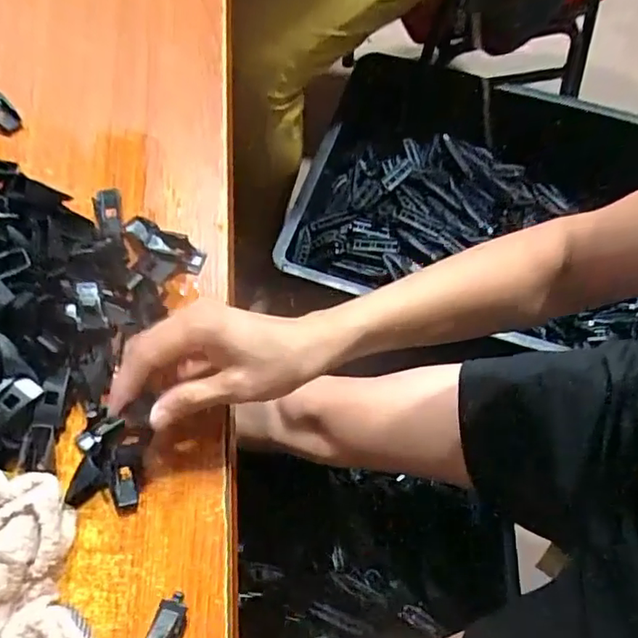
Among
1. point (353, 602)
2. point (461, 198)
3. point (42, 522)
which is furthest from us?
point (461, 198)

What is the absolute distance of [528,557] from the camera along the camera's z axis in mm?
644

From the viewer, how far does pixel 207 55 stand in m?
0.545

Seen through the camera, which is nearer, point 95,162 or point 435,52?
point 95,162

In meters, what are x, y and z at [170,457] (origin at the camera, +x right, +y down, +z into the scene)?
(-0.097, 0.093, 0.357)

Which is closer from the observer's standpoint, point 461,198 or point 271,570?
point 271,570

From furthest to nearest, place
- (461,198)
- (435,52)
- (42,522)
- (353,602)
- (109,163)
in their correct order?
(435,52)
(461,198)
(353,602)
(109,163)
(42,522)

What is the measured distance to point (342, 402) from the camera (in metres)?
0.549

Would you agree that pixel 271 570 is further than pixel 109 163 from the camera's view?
Yes

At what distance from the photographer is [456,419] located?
515 millimetres

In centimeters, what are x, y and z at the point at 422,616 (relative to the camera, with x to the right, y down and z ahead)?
(11.6, 33.2, 57.5)

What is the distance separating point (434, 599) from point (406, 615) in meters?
0.037

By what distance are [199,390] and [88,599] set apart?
14.4 cm

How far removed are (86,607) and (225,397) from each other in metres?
0.152

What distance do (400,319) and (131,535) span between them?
8.60 inches

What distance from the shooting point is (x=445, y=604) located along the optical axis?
577 millimetres

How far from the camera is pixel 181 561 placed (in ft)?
1.055

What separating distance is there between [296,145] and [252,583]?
599 mm

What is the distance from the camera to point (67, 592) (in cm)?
31.4

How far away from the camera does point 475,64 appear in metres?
1.006

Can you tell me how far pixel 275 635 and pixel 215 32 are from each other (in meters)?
0.624

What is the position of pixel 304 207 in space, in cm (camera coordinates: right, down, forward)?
(-2.0, -14.6, 82.4)

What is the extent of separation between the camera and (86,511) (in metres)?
0.340
